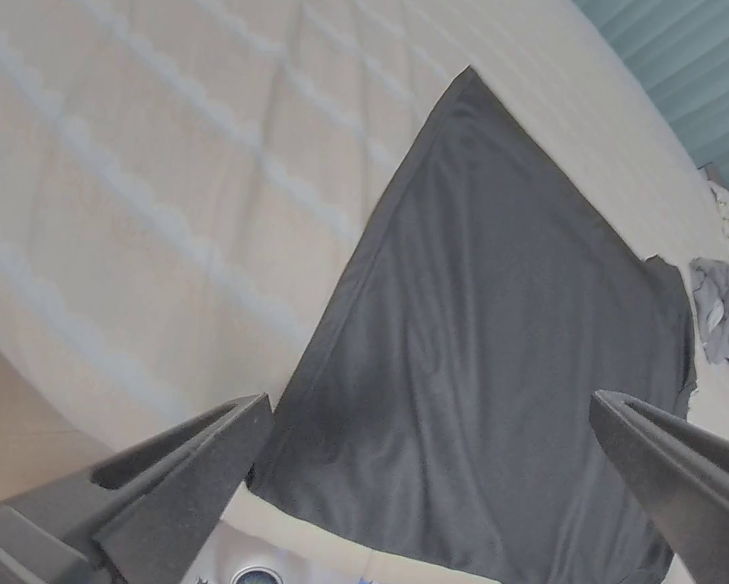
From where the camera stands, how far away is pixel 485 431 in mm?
251

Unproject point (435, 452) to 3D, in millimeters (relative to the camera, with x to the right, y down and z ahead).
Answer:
(45, 110, 230)

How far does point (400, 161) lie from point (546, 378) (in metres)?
0.232

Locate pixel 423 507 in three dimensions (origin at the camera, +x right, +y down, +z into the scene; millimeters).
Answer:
(34, 145, 219)

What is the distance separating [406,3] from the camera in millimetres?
341

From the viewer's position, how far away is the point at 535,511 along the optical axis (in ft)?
0.839

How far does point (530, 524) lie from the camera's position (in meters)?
0.250

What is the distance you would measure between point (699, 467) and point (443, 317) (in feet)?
0.692

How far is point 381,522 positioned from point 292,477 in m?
0.065

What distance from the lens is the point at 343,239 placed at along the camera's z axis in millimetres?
242

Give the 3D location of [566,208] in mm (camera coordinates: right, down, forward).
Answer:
(238, -94, 364)

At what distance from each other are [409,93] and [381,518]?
1.139 feet

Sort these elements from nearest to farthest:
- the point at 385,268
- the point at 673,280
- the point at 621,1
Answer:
1. the point at 385,268
2. the point at 673,280
3. the point at 621,1

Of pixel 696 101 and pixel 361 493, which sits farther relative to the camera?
pixel 696 101

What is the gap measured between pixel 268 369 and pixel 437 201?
0.591 feet

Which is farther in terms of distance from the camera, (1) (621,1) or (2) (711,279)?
(1) (621,1)

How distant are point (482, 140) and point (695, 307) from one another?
619mm

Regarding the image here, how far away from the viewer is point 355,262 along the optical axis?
23.8 cm

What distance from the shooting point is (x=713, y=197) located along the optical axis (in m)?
0.995

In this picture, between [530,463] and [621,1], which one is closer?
[530,463]

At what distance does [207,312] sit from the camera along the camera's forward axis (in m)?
0.195

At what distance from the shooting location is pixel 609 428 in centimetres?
7.8

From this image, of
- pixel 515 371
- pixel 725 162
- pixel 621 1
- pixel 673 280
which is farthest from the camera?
pixel 725 162
